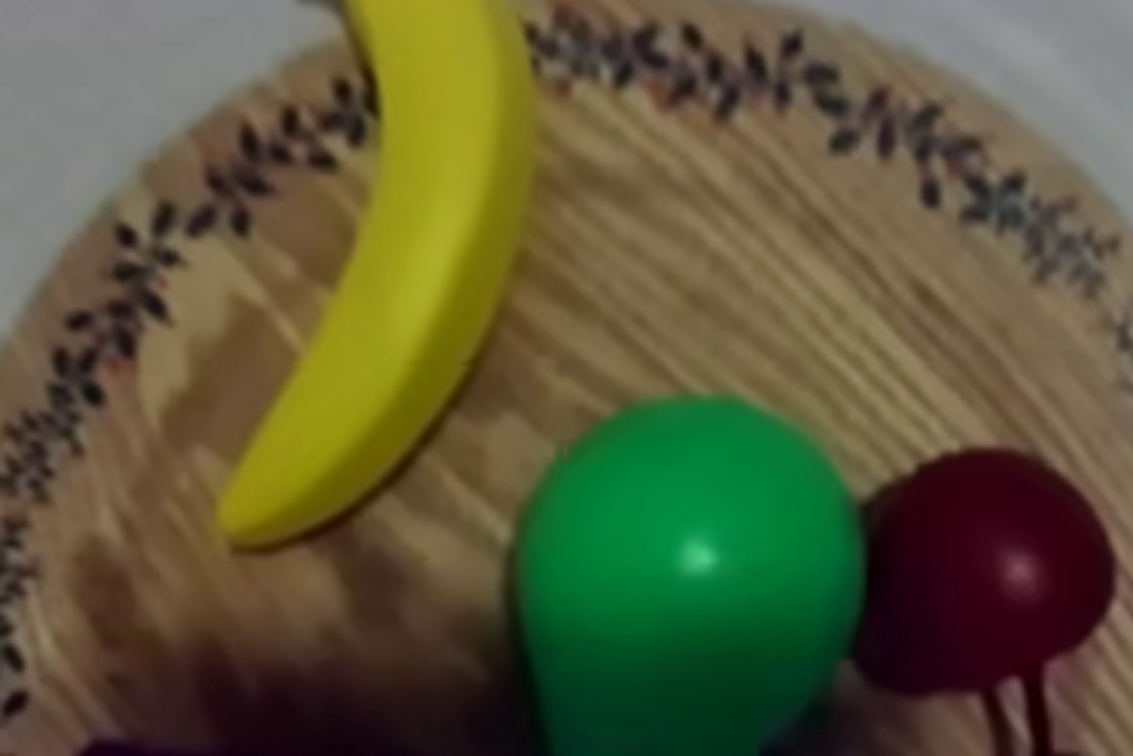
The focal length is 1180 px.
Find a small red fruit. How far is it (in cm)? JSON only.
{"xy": [988, 571], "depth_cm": 21.3}
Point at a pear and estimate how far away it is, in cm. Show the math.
Position in the image: (686, 599)
Edge pixels: (531, 672), (861, 597)
Size in pixels = √((861 − 531)² + (672 − 597)²) = 338 px
Real size ≈ 6.2 cm
Depth = focal length × real size ÷ size in pixels = 1180 × 6.2 ÷ 338 = 21.6 cm
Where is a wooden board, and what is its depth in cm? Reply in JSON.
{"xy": [900, 285], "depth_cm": 26.7}
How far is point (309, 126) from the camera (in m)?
0.27
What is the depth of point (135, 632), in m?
0.26
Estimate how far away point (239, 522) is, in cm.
24.8
